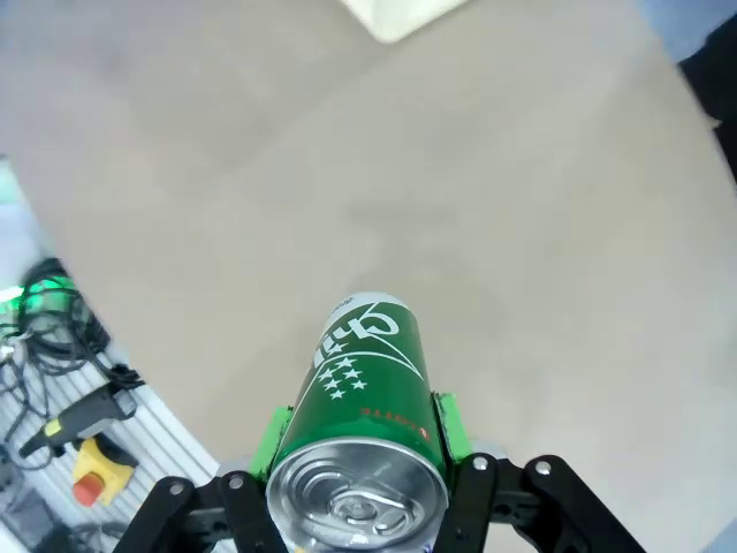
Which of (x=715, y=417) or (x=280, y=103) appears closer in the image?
(x=280, y=103)

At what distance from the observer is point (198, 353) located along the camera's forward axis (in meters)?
0.336

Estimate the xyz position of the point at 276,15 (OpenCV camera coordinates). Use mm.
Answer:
(-74, -223, 291)

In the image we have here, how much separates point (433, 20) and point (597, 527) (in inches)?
13.71

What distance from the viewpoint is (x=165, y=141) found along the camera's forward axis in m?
0.307

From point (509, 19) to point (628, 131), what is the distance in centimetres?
14.4

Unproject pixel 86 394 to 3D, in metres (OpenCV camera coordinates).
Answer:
(-0.373, 0.147, 0.459)

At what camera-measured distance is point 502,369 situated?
33.8 centimetres

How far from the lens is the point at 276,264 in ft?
1.063

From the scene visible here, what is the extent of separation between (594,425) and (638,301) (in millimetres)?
127

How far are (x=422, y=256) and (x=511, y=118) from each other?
136 millimetres

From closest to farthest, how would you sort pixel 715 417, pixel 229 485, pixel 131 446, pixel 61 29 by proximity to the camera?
pixel 229 485, pixel 61 29, pixel 715 417, pixel 131 446

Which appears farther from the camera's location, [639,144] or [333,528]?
[639,144]

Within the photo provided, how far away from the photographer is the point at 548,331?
33.2 cm

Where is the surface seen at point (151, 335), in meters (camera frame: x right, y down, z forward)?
(-0.189, 0.045, 0.333)

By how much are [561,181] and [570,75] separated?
0.096 m

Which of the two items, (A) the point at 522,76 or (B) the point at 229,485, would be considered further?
(A) the point at 522,76

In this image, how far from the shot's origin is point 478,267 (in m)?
0.324

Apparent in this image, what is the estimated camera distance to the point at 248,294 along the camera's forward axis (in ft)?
1.075

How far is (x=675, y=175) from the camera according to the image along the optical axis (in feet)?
1.013

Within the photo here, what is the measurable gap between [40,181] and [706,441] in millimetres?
785

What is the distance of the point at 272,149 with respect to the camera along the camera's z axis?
31.0 centimetres

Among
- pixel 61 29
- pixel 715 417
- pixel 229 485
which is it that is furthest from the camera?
pixel 715 417
